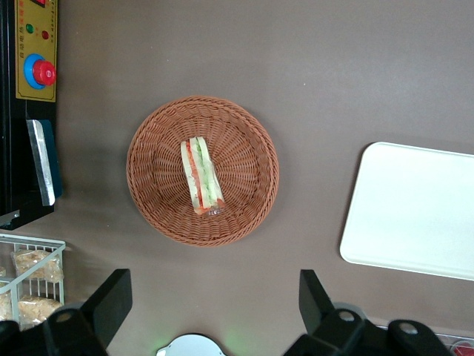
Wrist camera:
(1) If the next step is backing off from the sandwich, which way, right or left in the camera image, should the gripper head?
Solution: right
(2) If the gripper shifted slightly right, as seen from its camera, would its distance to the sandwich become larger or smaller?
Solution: larger
